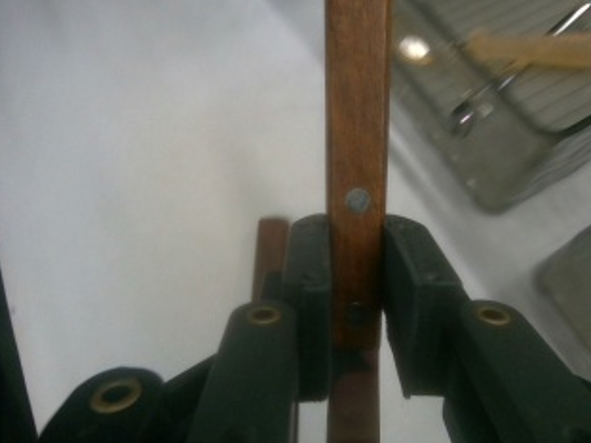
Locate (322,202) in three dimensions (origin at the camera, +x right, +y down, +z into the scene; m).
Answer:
(0.015, -0.011, 0.228)

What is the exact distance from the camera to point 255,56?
275mm

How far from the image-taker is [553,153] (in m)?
0.154

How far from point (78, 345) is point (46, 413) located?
0.108 ft

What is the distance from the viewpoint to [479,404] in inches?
2.35

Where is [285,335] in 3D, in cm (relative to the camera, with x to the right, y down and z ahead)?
(-0.1, 1.7, 6.3)

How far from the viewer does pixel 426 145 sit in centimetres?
23.3

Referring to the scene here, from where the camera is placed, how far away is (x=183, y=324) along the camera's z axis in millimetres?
212

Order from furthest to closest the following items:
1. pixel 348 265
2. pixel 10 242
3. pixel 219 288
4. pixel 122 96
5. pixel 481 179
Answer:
pixel 122 96
pixel 10 242
pixel 219 288
pixel 481 179
pixel 348 265

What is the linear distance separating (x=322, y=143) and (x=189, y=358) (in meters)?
0.137

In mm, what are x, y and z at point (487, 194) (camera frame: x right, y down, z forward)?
(96, -13, 200)

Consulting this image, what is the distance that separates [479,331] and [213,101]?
236 millimetres

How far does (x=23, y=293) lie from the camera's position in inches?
9.07

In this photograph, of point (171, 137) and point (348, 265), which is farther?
point (171, 137)

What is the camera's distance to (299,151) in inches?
9.55

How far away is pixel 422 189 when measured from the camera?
0.223 m

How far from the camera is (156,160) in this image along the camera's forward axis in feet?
0.828

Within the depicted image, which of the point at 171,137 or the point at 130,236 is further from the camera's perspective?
the point at 171,137

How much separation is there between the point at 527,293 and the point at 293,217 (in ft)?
0.407

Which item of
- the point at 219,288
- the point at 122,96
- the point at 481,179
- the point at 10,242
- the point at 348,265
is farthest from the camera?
the point at 122,96

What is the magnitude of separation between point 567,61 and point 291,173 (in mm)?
173

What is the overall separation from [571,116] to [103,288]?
0.905 ft
